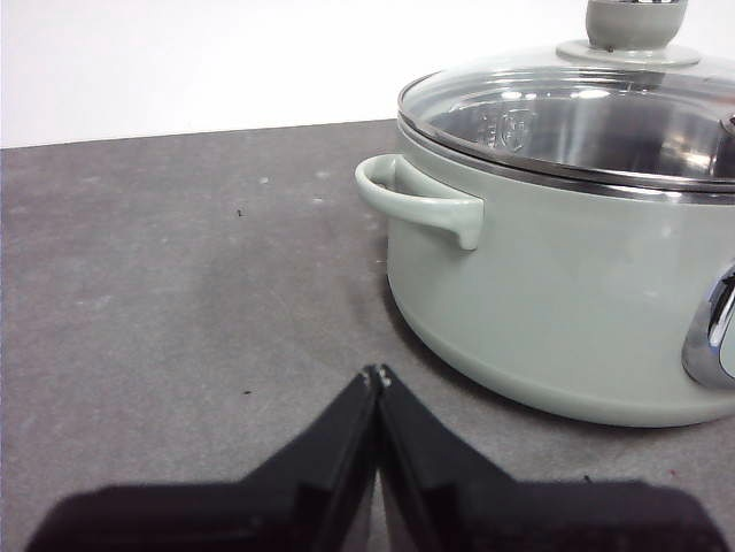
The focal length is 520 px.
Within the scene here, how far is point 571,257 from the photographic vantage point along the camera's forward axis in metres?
0.212

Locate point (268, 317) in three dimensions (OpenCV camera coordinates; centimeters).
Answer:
(-7.5, 2.9, 36.0)

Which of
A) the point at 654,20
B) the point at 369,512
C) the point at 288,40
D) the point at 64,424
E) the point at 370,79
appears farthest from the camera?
the point at 370,79

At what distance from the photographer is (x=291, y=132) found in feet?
2.417

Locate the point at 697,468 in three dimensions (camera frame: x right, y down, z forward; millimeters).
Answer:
(153, 91, 249)

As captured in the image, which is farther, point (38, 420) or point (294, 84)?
point (294, 84)

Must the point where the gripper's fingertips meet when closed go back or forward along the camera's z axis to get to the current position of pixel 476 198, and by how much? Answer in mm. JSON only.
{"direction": "forward", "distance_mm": 93}

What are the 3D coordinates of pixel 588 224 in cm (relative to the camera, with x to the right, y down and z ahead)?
(8.3, -2.0, 20.3)

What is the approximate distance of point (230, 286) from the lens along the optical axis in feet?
1.292

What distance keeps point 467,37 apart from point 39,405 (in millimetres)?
709

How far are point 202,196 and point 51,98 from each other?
0.304 m

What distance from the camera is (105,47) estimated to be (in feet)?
2.167

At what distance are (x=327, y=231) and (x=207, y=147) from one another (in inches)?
12.18

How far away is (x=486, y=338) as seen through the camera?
0.833 feet

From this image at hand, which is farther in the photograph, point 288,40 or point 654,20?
point 288,40

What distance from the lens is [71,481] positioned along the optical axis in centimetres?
24.9

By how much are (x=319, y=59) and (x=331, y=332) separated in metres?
0.523

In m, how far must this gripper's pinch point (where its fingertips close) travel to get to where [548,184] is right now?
0.118

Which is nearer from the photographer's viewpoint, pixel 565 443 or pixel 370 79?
pixel 565 443

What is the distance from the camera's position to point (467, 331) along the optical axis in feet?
0.857

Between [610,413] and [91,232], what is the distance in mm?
445

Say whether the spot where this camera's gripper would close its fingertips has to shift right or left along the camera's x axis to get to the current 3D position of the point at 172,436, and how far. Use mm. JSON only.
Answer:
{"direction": "left", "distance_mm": 105}

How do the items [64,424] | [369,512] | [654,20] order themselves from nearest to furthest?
1. [369,512]
2. [654,20]
3. [64,424]

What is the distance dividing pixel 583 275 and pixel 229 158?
0.530 m

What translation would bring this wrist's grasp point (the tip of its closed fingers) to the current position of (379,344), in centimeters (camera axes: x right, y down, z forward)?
(0.2, 1.7, 20.1)

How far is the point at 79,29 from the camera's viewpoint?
642 millimetres

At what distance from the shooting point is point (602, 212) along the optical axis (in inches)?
7.85
